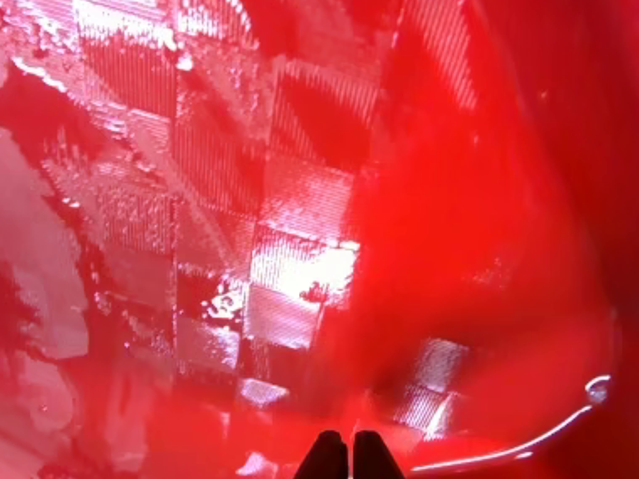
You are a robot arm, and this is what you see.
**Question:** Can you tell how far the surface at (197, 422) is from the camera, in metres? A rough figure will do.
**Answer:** About 0.11 metres from the camera.

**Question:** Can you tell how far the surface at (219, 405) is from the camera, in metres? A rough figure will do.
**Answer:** About 0.10 metres from the camera.

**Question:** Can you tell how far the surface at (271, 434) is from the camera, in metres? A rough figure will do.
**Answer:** About 0.10 metres from the camera.

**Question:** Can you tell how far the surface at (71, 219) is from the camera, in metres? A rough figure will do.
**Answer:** About 0.08 metres from the camera.

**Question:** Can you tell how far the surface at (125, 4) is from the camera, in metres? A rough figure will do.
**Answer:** About 0.07 metres from the camera.

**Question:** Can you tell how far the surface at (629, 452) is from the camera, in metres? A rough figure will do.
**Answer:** About 0.08 metres from the camera.

